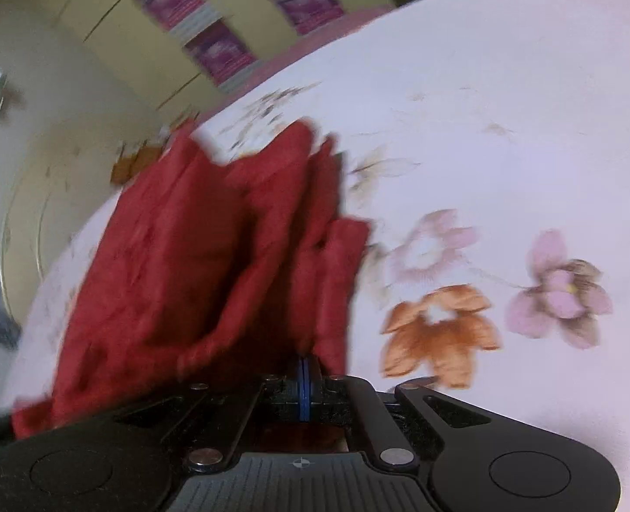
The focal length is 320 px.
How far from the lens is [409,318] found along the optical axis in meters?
0.142

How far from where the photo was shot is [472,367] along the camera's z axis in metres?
0.113

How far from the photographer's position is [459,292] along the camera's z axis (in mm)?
135

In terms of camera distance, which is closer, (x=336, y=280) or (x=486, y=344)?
(x=486, y=344)

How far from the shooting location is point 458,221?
0.157m

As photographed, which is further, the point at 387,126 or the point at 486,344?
the point at 387,126

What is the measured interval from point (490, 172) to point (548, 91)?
102mm

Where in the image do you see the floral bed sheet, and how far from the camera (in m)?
(498, 157), 0.165 m

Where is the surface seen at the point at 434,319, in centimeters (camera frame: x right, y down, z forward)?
(5.2, 2.7, 13.5)

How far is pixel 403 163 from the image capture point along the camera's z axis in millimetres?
205

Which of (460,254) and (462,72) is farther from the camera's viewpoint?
(462,72)

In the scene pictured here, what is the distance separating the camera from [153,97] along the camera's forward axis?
2172 millimetres

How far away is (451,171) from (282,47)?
2.383m

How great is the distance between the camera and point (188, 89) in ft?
7.171

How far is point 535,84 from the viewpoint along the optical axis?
18.0 cm

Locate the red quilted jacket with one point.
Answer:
(214, 261)

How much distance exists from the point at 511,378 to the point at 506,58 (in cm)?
26.9

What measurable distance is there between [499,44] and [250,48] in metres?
2.293

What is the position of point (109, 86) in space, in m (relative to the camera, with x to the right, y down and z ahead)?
(-1.516, -1.315, 1.859)
